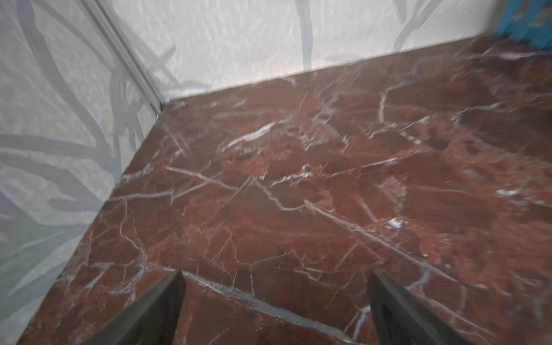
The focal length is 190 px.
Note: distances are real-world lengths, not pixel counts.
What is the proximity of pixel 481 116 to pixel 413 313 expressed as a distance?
0.316m

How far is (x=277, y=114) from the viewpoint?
0.344 metres

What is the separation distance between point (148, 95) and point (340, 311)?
1.801ft

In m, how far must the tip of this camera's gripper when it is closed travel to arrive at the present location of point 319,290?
0.090

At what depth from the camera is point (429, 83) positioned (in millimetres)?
322

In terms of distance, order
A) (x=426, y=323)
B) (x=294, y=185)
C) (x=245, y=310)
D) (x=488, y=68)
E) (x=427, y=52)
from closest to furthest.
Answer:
(x=426, y=323) → (x=245, y=310) → (x=294, y=185) → (x=488, y=68) → (x=427, y=52)

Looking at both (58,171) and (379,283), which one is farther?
(58,171)

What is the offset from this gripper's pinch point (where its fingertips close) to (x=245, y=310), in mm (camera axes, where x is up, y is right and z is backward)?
(-61, -25, -70)

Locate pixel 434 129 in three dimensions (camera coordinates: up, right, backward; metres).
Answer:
(0.052, 0.211, -0.257)

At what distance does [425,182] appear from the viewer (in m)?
0.211

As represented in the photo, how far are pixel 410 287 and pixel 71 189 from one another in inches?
17.83

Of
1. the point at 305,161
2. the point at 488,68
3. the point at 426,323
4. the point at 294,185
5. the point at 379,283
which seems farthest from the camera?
the point at 488,68

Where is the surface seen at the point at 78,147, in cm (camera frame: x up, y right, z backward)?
(3.6, -32.4, -31.8)

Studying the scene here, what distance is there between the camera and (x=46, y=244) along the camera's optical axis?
0.261 meters

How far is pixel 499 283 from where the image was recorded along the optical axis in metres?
0.147

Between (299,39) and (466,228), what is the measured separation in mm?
424

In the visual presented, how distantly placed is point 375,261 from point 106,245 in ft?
0.977

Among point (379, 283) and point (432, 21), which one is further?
point (432, 21)

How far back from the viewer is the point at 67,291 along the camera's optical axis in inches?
8.06

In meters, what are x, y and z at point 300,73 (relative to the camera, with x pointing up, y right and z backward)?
(0.206, 0.057, -0.434)

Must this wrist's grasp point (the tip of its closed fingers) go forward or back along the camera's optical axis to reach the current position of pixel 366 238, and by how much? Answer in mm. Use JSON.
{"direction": "forward", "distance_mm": 89}

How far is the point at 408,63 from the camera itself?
0.376 m

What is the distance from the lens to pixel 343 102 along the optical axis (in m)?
0.333

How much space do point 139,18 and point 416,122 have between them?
0.534 metres

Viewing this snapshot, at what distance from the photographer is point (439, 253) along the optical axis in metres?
0.166

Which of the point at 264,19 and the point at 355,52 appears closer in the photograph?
the point at 264,19

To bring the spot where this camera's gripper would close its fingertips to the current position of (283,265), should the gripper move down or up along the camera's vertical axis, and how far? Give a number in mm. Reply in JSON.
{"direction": "down", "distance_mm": 33}
